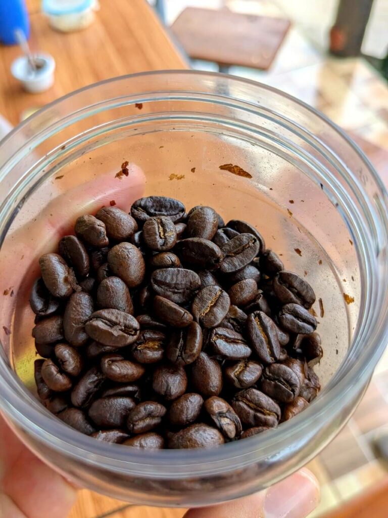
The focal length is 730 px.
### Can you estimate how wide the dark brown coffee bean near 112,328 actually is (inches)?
0.3 inches

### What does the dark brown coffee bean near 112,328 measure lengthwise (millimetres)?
12 millimetres

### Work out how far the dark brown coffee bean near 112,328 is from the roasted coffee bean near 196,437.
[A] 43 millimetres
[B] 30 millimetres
B

